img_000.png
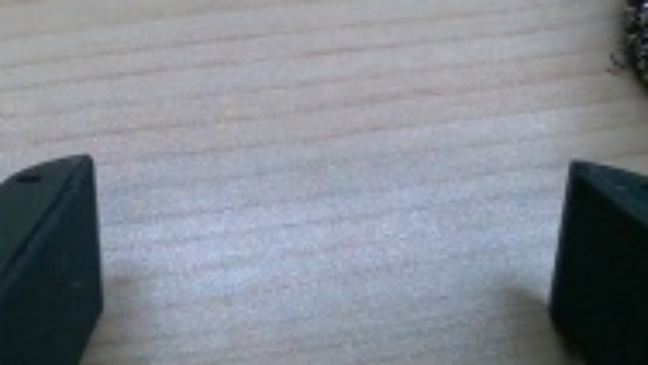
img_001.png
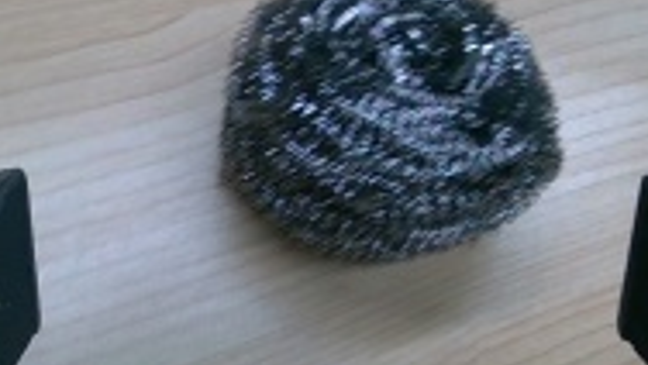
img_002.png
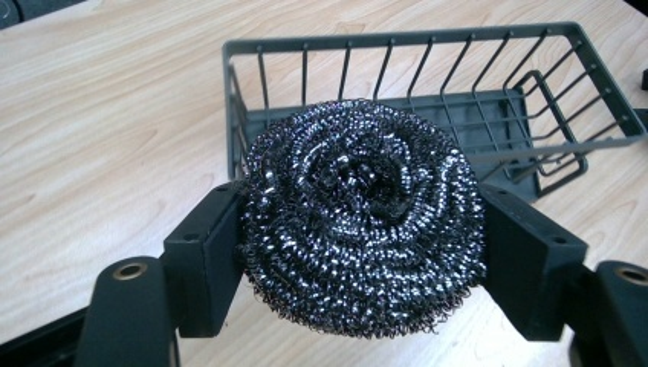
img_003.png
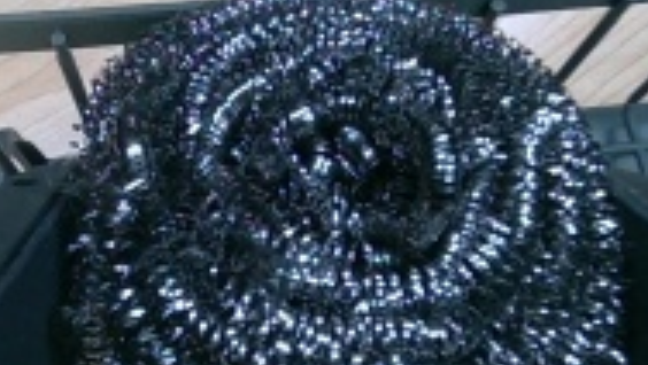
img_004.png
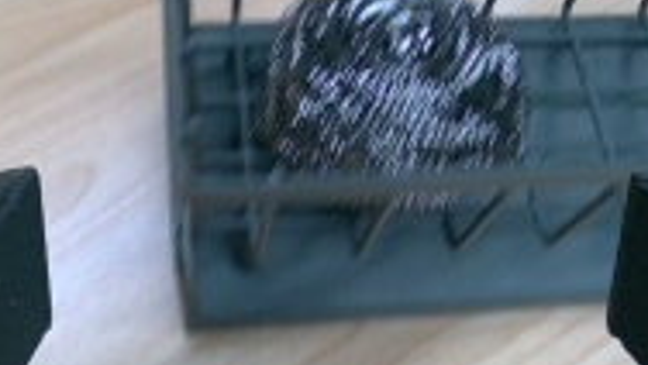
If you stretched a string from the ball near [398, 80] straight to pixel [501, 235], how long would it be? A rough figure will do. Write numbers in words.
nine centimetres

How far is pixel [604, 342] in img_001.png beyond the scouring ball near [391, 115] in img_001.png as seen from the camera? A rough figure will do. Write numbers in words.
three centimetres

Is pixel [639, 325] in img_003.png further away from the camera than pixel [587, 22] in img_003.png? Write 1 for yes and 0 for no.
0

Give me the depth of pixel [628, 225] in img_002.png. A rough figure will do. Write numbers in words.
twenty-eight centimetres

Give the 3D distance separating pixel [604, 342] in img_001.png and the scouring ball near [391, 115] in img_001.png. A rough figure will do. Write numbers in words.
eight centimetres

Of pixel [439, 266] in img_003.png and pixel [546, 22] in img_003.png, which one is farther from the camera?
pixel [546, 22] in img_003.png

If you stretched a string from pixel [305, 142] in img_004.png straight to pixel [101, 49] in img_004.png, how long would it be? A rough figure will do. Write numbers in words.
twelve centimetres

